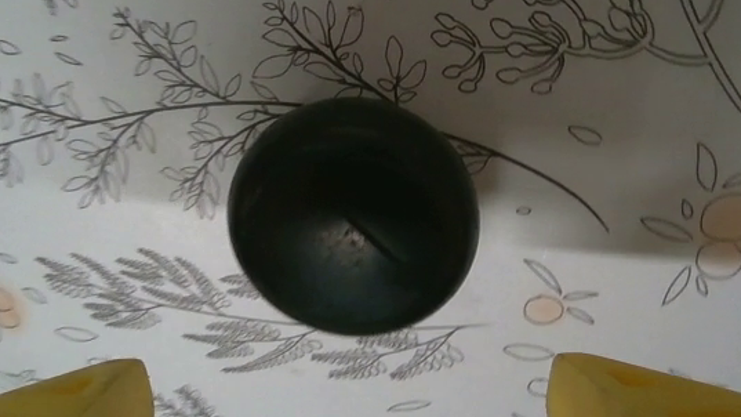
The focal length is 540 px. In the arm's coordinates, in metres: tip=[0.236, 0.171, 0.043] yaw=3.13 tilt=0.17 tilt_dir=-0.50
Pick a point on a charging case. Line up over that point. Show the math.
Charging case: pixel (351, 217)
Going straight down, the gripper lands at: (360, 327)
Error right in the picture ≈ -0.001 m
Error up in the picture ≈ 0.025 m
Picture right, in the arm's axes = (cos(yaw), sin(yaw)) = (cos(3.13), sin(3.13)) = (-1.000, 0.012)
Picture up, in the arm's axes = (-sin(yaw), cos(yaw)) = (-0.012, -1.000)
Move = error right × picture right + error up × picture up = -0.001 × (-1.000, 0.012) + 0.025 × (-0.012, -1.000) = (0.001, -0.025) m
New position = tip + move = (0.236, 0.171) + (0.001, -0.025) = (0.237, 0.146) m
Length of the move = √(0.001² + (-0.025)²) = 0.025 m
Lined up already (within 0.02 m)? 0.025 ≥ 0.02, so no
